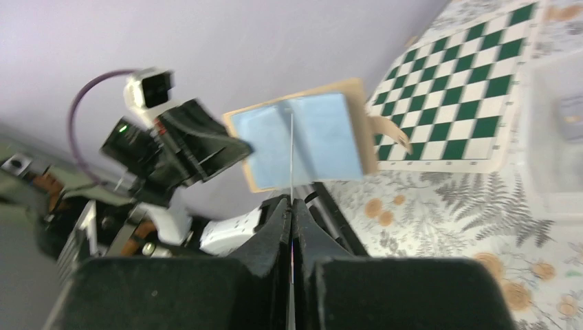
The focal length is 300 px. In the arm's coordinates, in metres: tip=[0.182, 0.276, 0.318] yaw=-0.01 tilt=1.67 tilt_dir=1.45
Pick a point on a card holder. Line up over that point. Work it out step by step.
Card holder: pixel (317, 137)
Going straight down, the gripper lands: below the image
Offset right in the image ~ -0.037 m
Offset up in the image ~ 0.152 m
Image right, in the arm's axes = (cos(yaw), sin(yaw)) = (cos(-0.01), sin(-0.01)) = (1.000, -0.010)
Image up, in the arm's axes = (-sin(yaw), cos(yaw)) = (0.010, 1.000)
Move = offset right * image right + offset up * image up = -0.037 * (1.000, -0.010) + 0.152 * (0.010, 1.000) = (-0.035, 0.152) m
Goal = tip + move = (0.182, 0.276) + (-0.035, 0.152) = (0.147, 0.428) m
Distance to move = sqrt((-0.035)**2 + 0.152**2) = 0.156 m
Lined up to begin with (within 0.02 m)? 0.156 >= 0.02, so no
